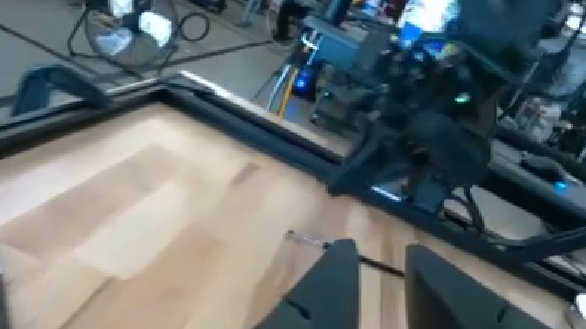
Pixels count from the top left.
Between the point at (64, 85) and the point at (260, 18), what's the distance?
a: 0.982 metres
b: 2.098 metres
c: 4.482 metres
c
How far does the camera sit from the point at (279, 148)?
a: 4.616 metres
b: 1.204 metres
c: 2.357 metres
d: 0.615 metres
d
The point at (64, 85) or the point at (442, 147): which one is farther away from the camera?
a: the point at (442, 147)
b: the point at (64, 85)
b
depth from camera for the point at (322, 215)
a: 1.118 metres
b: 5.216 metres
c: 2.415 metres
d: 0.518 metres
d
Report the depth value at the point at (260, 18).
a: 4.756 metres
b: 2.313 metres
a
